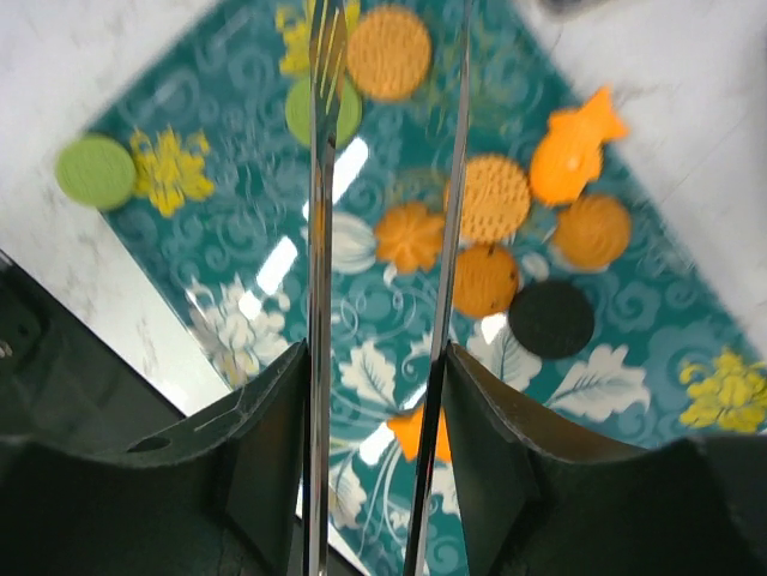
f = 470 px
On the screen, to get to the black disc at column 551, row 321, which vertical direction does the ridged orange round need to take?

Down

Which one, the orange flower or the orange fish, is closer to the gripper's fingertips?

The orange flower

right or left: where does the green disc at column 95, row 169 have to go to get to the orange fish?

Right

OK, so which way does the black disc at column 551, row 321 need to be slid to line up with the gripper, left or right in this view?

Left

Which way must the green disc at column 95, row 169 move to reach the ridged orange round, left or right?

Right

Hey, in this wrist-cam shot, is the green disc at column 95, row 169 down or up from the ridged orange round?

Down

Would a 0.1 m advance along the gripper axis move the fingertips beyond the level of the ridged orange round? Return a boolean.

False

